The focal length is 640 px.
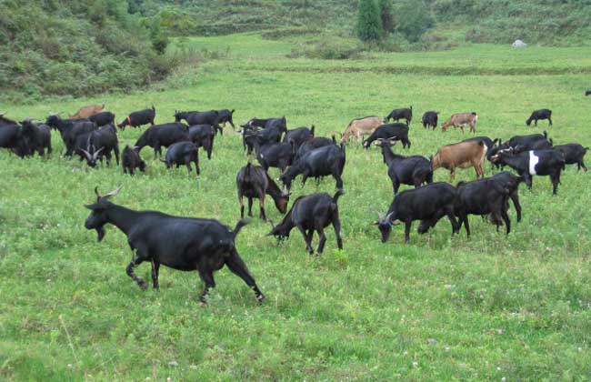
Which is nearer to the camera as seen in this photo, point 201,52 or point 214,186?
point 214,186

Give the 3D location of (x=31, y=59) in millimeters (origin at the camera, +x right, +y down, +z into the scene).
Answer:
(-16518, -8216, 39750)

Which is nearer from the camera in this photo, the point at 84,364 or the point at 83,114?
the point at 84,364

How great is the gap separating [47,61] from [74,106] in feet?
26.9

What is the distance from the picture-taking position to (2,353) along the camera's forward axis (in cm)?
682

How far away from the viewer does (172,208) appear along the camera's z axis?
1401 cm

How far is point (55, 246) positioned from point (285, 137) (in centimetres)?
1210

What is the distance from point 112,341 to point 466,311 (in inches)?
191

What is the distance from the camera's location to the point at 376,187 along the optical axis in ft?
55.9

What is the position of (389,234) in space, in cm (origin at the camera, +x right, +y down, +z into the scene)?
(188, 86, 1272)

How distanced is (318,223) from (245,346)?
4.39 meters

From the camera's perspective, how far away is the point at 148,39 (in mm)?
53531

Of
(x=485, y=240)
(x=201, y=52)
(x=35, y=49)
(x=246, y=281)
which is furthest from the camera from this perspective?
(x=201, y=52)

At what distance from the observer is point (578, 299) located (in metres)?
9.20

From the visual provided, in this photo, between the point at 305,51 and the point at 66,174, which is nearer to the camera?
the point at 66,174

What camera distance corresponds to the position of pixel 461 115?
29.0 meters

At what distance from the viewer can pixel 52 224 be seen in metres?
12.2

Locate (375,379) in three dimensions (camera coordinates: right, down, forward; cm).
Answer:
(85, 198, 669)

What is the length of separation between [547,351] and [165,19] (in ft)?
254

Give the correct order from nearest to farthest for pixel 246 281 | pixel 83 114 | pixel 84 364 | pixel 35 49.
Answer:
pixel 84 364 < pixel 246 281 < pixel 83 114 < pixel 35 49

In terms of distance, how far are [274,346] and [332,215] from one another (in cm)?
456

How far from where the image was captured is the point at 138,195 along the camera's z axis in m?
15.2

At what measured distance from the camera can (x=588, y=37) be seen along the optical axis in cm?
6631
